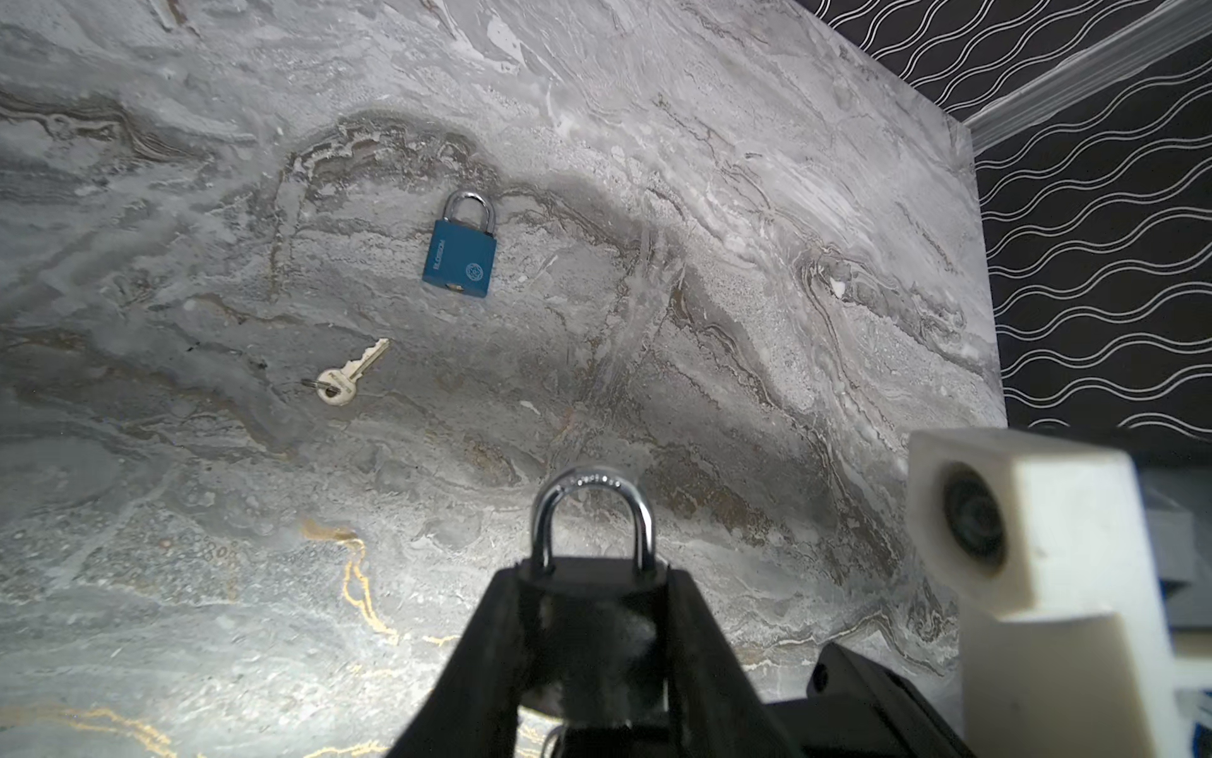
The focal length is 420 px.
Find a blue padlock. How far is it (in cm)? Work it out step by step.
Position in the image: (461, 246)
Edges: (433, 233), (495, 248)
Size in pixels = √((495 − 433)² + (248 − 233)²) = 64 px
Actual size ≈ 3.6 cm
Distance from the camera = focal length × actual size / size in pixels = 420 × 3.6 / 64 = 23.6 cm
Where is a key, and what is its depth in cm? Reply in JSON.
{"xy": [343, 377], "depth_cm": 22.5}
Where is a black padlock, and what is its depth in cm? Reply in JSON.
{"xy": [591, 604], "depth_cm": 7.7}
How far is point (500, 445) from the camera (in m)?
0.254
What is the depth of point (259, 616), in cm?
19.6
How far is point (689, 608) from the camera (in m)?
0.078
